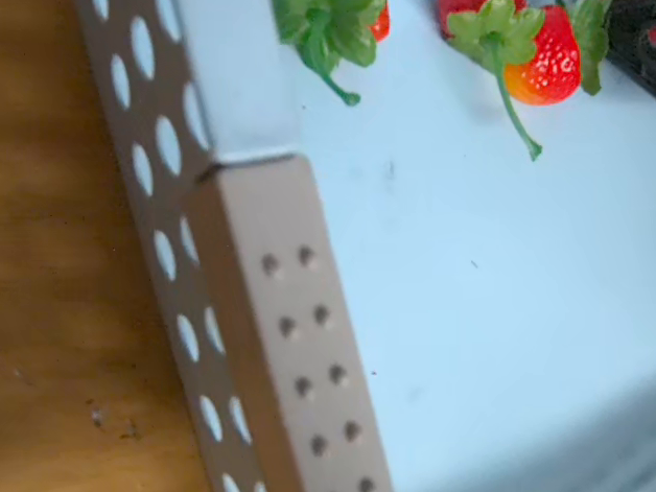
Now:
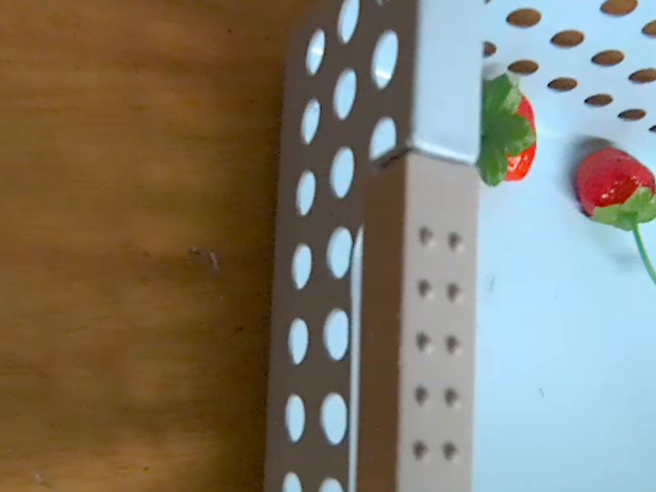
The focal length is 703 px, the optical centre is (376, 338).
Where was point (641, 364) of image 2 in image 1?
[630, 265]
